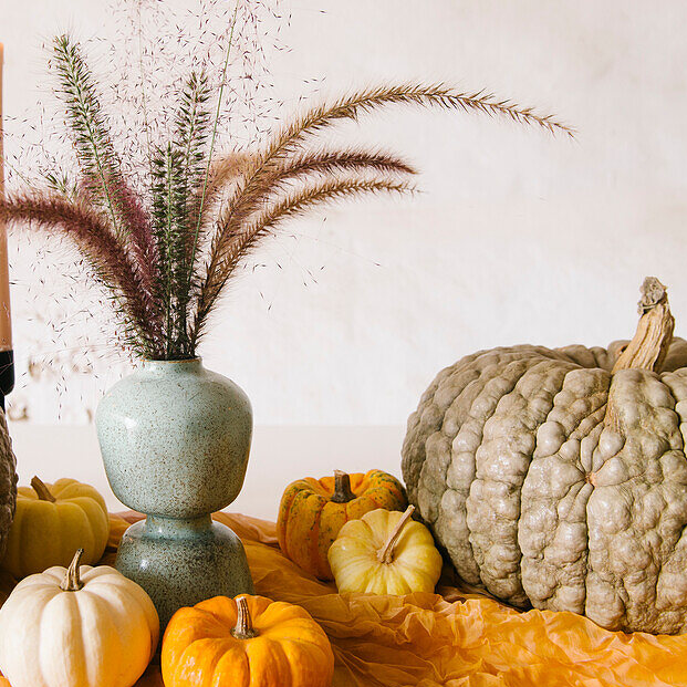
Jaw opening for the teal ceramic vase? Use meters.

Roughly 0.083 meters.

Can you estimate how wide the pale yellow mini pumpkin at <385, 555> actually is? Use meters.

About 0.073 meters across.

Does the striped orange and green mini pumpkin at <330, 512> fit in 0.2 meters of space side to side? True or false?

True

